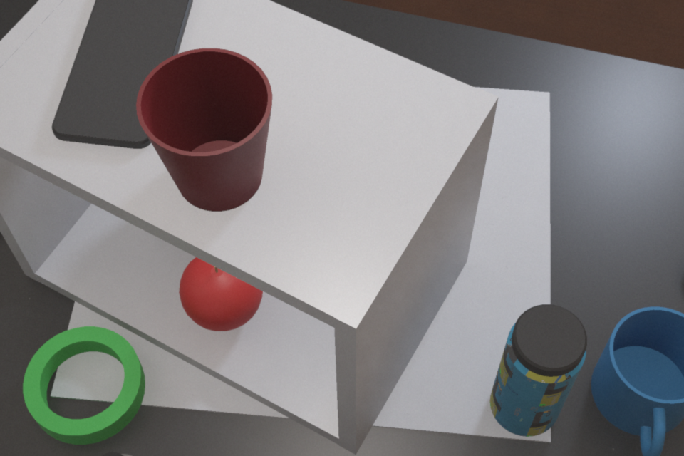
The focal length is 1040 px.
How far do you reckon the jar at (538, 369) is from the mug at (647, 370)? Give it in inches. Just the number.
7.9
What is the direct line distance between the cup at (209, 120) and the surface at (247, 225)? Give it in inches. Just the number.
3.3
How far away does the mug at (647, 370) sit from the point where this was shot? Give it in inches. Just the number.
37.7
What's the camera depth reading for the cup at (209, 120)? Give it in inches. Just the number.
29.8
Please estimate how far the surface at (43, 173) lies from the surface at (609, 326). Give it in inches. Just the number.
21.2
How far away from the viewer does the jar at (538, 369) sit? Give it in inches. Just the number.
31.7
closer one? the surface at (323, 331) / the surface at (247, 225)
surface at (247, 225)
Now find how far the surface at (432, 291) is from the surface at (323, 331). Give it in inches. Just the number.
4.6
